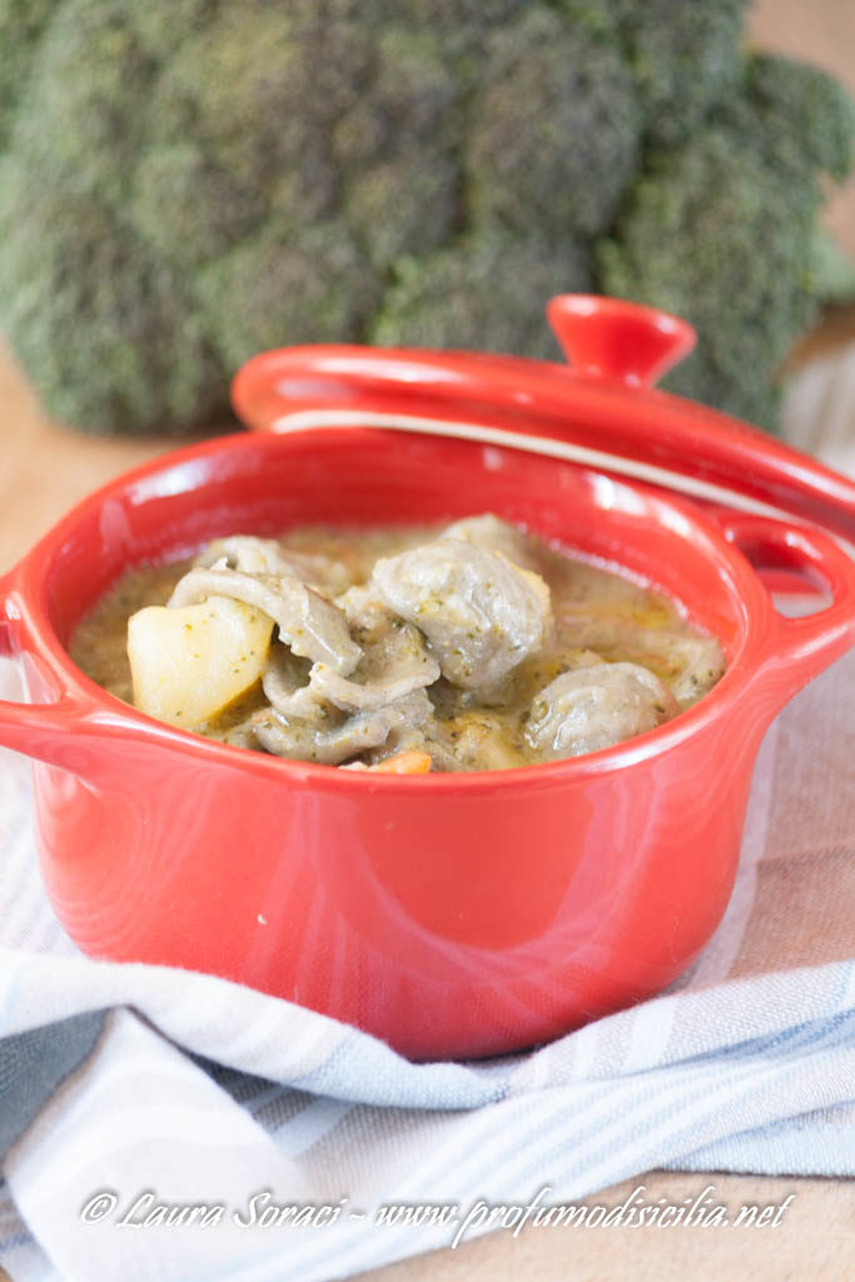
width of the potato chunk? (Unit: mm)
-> 20mm
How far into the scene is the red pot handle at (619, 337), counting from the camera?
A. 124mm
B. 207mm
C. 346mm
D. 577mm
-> C
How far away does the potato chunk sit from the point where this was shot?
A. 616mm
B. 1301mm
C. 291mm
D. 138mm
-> C
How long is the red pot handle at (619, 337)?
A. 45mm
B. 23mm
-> B
